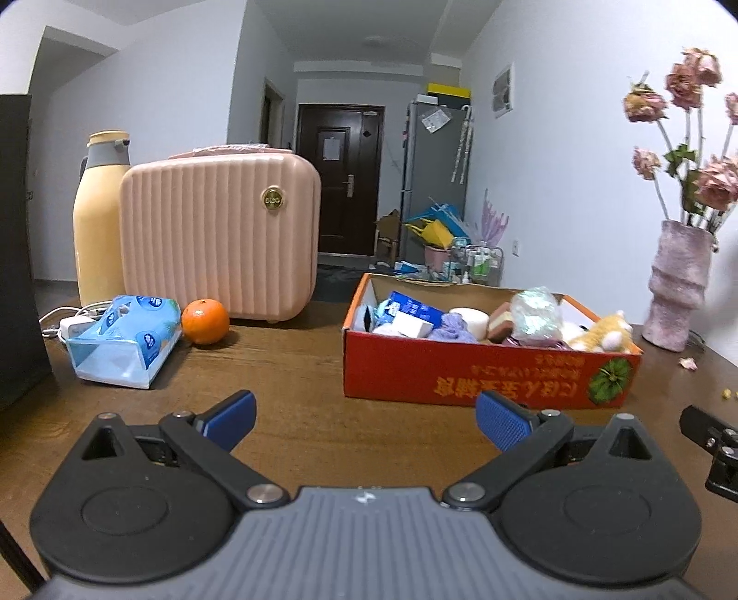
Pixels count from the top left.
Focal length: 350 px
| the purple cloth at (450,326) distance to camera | 41.6 cm. |
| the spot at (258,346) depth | 41.7 cm. |
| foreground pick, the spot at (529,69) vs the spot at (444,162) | The spot at (529,69). |
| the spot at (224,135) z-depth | 228.2 cm. |
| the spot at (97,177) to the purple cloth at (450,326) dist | 60.3 cm. |
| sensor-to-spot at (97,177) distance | 41.2 cm. |
